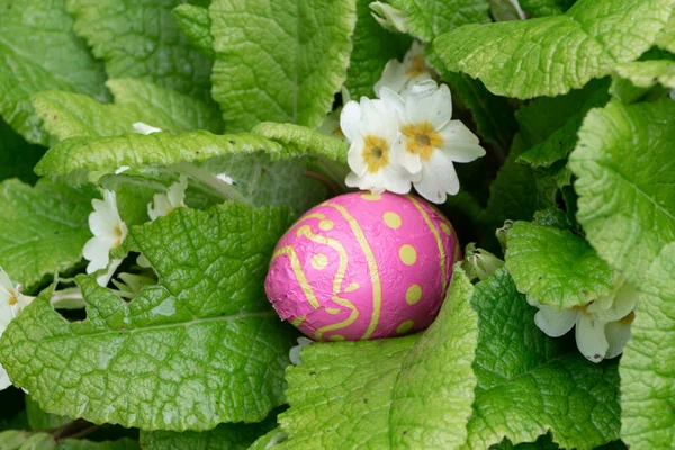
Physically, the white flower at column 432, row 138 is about 3 centimeters in length.
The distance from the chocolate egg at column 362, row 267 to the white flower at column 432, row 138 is 4 centimeters.
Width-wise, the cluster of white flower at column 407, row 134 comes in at 3 centimeters.
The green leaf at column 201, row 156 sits 29 centimeters from the camera.
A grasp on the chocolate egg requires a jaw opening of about 3 centimeters.
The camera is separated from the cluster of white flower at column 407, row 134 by 33 centimeters.
